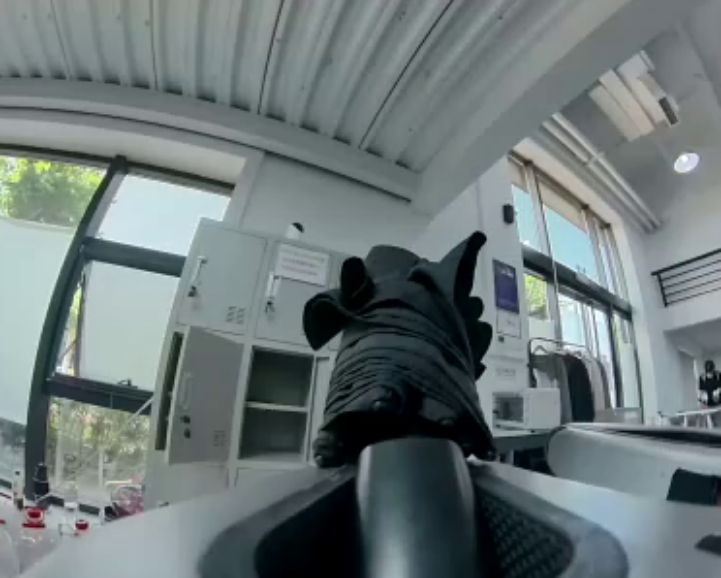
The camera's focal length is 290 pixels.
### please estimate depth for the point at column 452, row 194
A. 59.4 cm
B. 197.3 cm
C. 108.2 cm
B.

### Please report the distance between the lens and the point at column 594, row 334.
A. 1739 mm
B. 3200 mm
B.

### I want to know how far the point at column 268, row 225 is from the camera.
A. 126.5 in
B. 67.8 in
B.

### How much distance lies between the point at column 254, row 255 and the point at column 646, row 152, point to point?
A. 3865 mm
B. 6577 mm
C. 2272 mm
B.

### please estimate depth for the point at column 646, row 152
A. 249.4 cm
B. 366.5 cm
B.

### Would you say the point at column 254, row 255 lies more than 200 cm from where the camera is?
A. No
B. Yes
A.

